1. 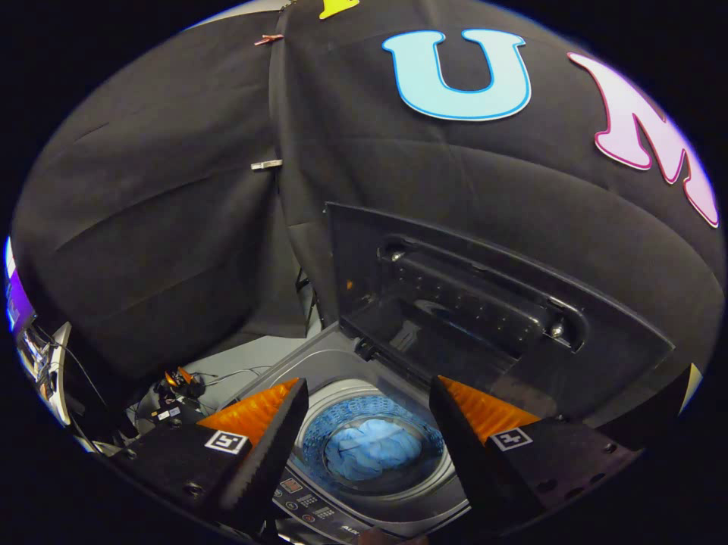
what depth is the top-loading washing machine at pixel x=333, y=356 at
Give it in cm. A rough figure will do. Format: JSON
{"value_cm": 36}
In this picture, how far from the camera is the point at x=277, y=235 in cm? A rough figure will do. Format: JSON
{"value_cm": 89}
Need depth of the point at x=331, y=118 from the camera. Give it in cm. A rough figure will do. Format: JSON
{"value_cm": 57}
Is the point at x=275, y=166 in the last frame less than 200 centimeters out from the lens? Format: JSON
{"value": true}
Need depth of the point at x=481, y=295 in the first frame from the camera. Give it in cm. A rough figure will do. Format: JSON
{"value_cm": 16}
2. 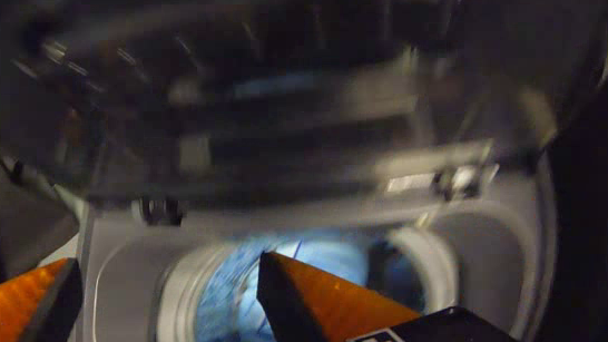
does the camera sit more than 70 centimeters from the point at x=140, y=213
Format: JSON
{"value": false}
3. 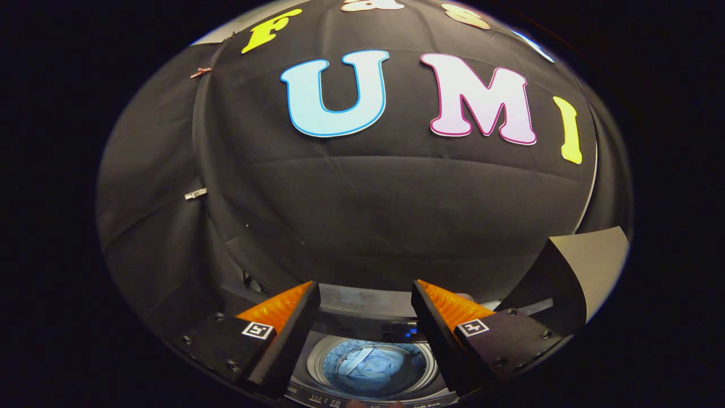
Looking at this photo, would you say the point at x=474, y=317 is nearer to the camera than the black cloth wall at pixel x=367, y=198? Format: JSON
{"value": true}
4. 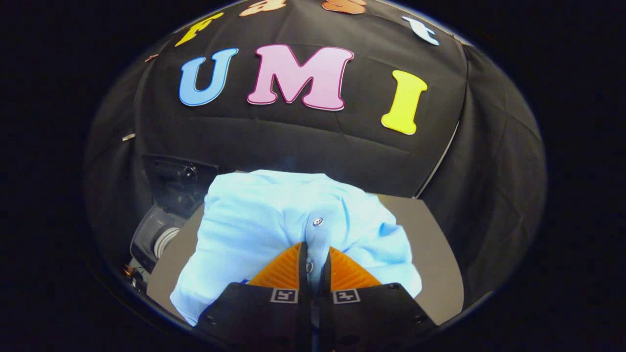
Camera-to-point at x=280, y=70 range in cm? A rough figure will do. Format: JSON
{"value_cm": 42}
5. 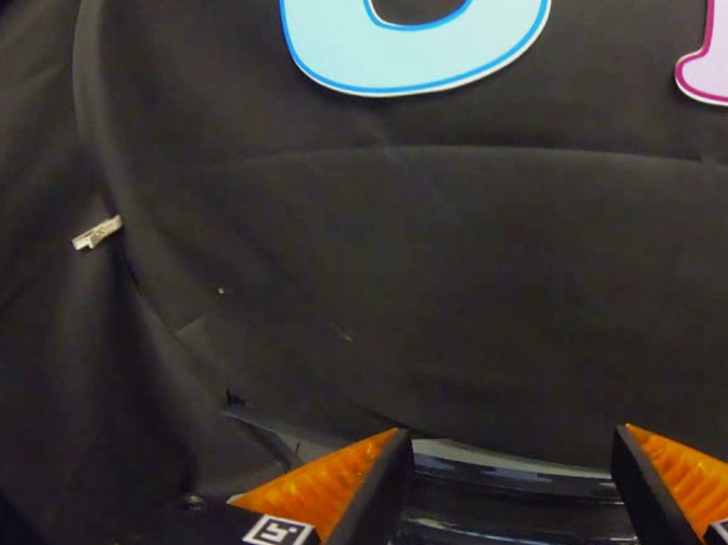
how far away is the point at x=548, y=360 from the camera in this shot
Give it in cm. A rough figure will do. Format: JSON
{"value_cm": 52}
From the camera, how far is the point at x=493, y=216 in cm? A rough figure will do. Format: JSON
{"value_cm": 42}
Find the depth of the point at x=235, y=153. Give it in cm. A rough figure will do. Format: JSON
{"value_cm": 53}
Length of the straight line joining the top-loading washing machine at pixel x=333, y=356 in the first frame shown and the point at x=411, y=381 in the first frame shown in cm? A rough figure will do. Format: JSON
{"value_cm": 13}
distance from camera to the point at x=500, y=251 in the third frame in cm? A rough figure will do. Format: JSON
{"value_cm": 56}
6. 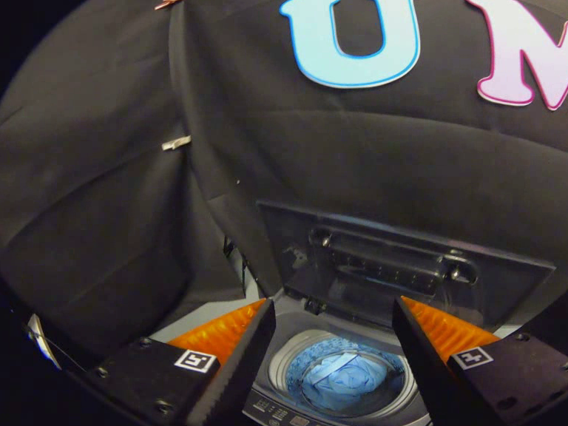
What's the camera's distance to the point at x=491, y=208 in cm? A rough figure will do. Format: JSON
{"value_cm": 40}
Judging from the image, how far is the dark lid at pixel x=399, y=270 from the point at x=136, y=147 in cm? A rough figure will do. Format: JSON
{"value_cm": 82}
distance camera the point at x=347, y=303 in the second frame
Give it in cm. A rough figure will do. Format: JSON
{"value_cm": 12}
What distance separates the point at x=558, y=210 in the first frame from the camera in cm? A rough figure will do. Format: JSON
{"value_cm": 33}
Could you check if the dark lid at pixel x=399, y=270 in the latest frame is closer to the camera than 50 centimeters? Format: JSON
{"value": true}
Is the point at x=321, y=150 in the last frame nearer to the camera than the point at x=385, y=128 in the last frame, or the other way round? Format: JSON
{"value": "point at x=385, y=128 in the last frame"}
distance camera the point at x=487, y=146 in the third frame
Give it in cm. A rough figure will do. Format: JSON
{"value_cm": 41}
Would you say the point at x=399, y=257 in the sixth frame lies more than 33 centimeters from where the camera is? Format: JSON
{"value": false}
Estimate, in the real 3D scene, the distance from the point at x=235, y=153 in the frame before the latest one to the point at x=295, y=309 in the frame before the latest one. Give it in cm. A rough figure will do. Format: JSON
{"value_cm": 31}
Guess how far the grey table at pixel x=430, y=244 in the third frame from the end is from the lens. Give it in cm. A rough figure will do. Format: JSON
{"value_cm": 19}
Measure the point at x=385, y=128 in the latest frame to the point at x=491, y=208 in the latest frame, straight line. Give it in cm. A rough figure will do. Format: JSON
{"value_cm": 32}
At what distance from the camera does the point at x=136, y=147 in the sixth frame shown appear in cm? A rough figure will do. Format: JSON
{"value_cm": 67}
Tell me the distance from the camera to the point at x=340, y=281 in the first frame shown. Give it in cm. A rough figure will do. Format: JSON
{"value_cm": 31}
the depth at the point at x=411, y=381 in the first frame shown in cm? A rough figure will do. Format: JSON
{"value_cm": 29}
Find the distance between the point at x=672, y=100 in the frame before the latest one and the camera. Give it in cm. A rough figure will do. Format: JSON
{"value_cm": 26}
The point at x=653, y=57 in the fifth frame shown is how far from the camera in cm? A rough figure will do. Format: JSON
{"value_cm": 24}
